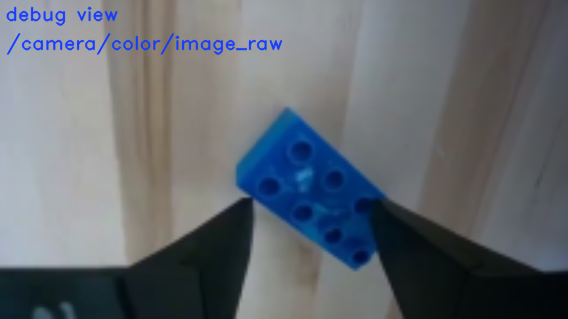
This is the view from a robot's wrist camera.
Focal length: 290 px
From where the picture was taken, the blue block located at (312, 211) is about 10.6 cm away.
